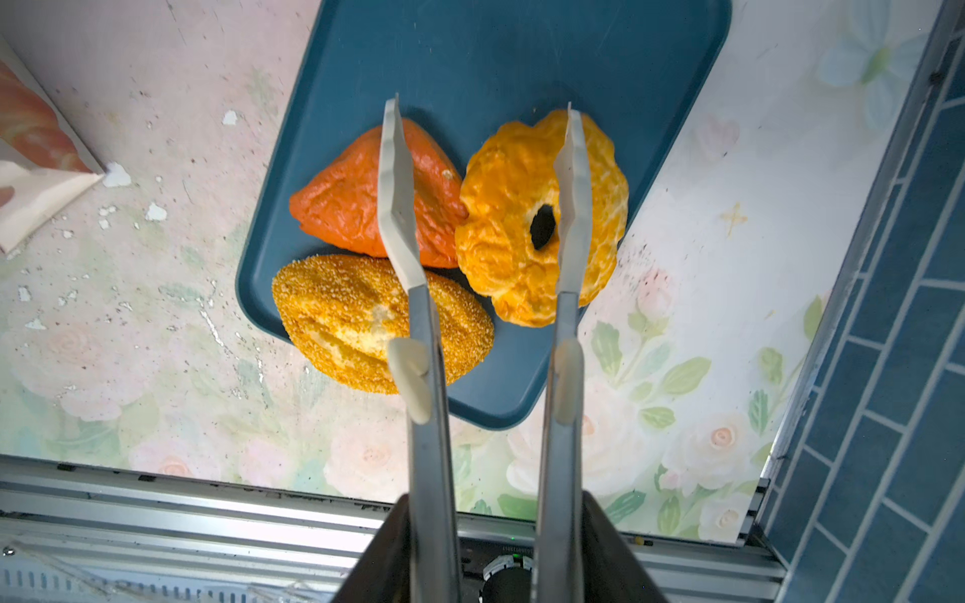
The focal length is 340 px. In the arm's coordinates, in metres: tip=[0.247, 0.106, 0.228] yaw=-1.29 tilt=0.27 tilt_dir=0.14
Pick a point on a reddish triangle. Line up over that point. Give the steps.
Reddish triangle: at (345, 204)
Where the gripper would land: (478, 337)
Error right in the image ≈ -0.090 m
Error up in the image ≈ 0.093 m
Image right, in the arm's axes = (cos(yaw), sin(yaw)) = (cos(-1.29), sin(-1.29)) = (0.277, -0.961)
Image up, in the arm's axes = (-sin(yaw), cos(yaw)) = (0.961, 0.277)
Move = error right · image right + error up · image up = -0.090 · (0.277, -0.961) + 0.093 · (0.961, 0.277) = (0.064, 0.112) m
Target = tip + move = (0.247, 0.106) + (0.064, 0.112) = (0.311, 0.218) m
Length of the move = √(0.064² + 0.112²) = 0.129 m
Lined up before moving (within 0.02 m)? 0.129 ≥ 0.02, so no
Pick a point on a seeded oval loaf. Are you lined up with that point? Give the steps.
Seeded oval loaf: at (340, 318)
Where the gripper would land: (478, 337)
Error right in the image ≈ -0.095 m
Error up in the image ≈ 0.021 m
Image right, in the arm's axes = (cos(yaw), sin(yaw)) = (cos(-1.29), sin(-1.29)) = (0.277, -0.961)
Image up, in the arm's axes = (-sin(yaw), cos(yaw)) = (0.961, 0.277)
Move = error right · image right + error up · image up = -0.095 · (0.277, -0.961) + 0.021 · (0.961, 0.277) = (-0.006, 0.097) m
Target = tip + move = (0.247, 0.106) + (-0.006, 0.097) = (0.241, 0.203) m
Length of the move = √((-0.006)² + 0.097²) = 0.097 m
Lined up (within 0.02 m)? 0.097 ≥ 0.02, so no
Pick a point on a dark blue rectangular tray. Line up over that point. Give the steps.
Dark blue rectangular tray: at (601, 63)
Where the gripper would land: (478, 337)
Error right in the image ≈ 0.095 m
Error up in the image ≈ 0.193 m
Image right, in the arm's axes = (cos(yaw), sin(yaw)) = (cos(-1.29), sin(-1.29)) = (0.277, -0.961)
Image up, in the arm's axes = (-sin(yaw), cos(yaw)) = (0.961, 0.277)
Move = error right · image right + error up · image up = 0.095 · (0.277, -0.961) + 0.193 · (0.961, 0.277) = (0.212, -0.038) m
Target = tip + move = (0.247, 0.106) + (0.212, -0.038) = (0.459, 0.068) m
Length of the move = √(0.212² + (-0.038)²) = 0.215 m
Lined up before moving (within 0.02 m)? 0.215 ≥ 0.02, so no
